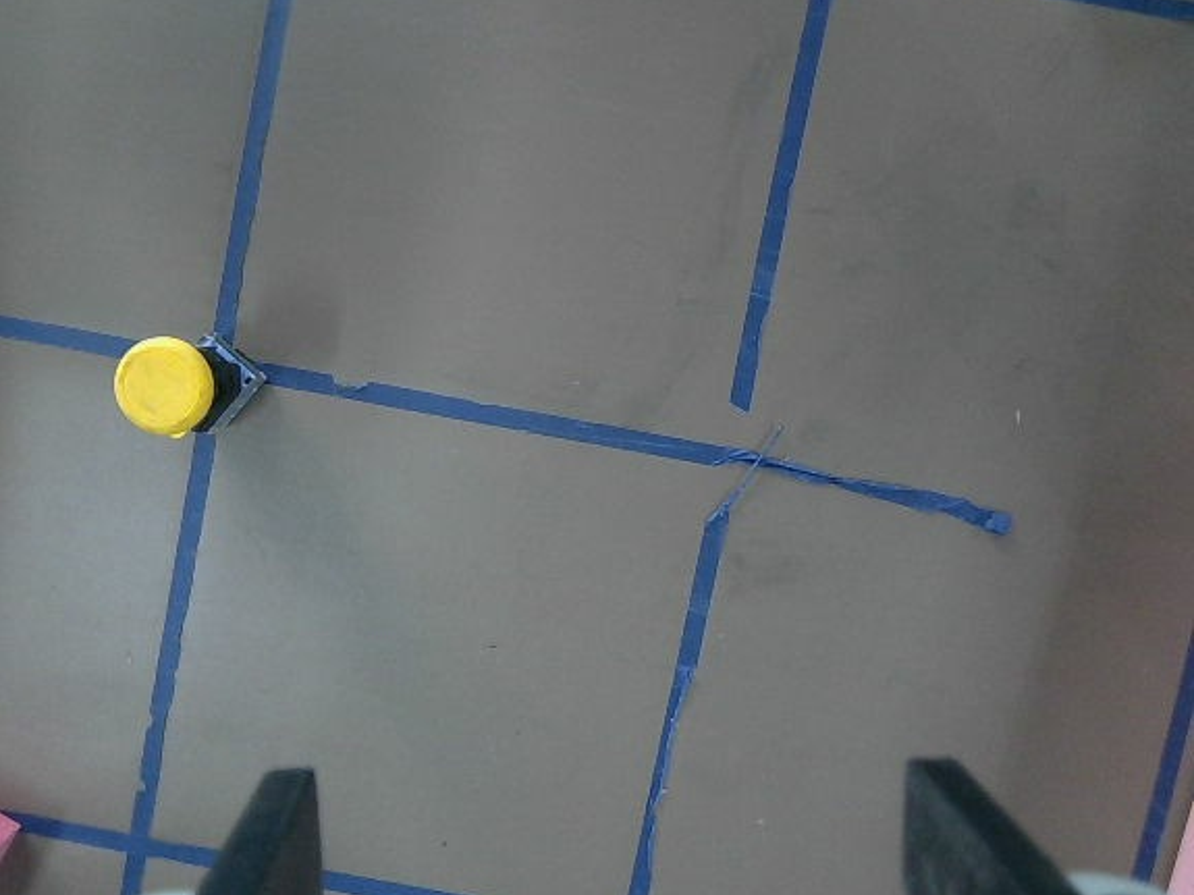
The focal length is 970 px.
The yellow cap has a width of 0.038m.
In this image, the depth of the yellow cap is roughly 0.375m.
